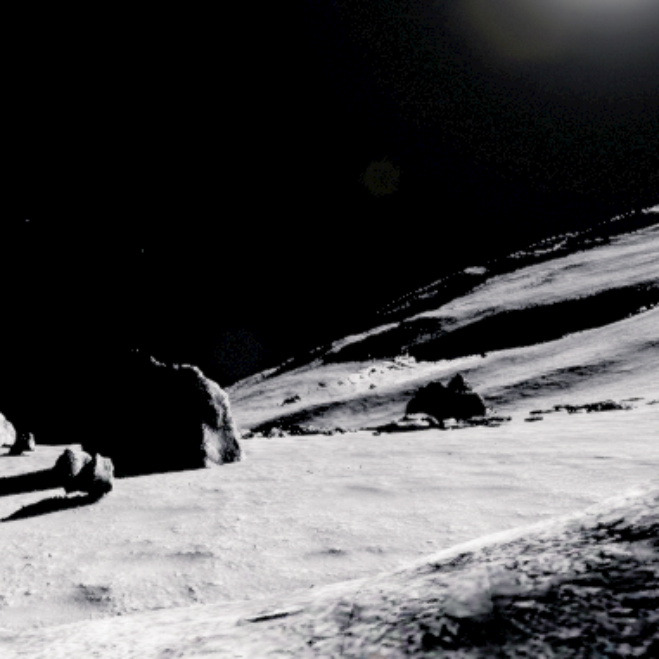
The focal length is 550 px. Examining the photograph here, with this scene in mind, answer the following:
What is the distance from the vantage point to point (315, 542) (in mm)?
5960

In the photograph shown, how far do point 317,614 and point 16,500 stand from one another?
808 centimetres

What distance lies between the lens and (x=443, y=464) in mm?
10286

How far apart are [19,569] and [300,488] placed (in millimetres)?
4014

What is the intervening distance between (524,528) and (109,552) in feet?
15.8

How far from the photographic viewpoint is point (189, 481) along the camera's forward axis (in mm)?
10239

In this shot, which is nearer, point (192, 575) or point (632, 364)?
point (192, 575)

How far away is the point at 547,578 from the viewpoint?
2352 millimetres

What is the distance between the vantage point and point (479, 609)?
2.31m

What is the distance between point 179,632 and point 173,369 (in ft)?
33.8

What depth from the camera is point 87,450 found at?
1202 centimetres

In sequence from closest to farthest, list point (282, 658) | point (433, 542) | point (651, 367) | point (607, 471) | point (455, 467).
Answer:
1. point (282, 658)
2. point (433, 542)
3. point (607, 471)
4. point (455, 467)
5. point (651, 367)

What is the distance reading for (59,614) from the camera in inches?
183

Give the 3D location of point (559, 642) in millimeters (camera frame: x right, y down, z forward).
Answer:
(765, 1027, 2033)

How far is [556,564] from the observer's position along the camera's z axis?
2412 mm

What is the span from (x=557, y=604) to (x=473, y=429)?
15553 millimetres

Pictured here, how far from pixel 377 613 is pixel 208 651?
27.3 inches

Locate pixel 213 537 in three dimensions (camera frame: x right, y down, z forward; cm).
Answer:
(-128, 223, 644)

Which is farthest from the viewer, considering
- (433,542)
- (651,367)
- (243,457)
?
(651,367)

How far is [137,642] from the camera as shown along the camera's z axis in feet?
8.46

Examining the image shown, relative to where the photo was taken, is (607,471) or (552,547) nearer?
(552,547)

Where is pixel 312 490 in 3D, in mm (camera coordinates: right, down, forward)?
(-270, 2317, 8601)
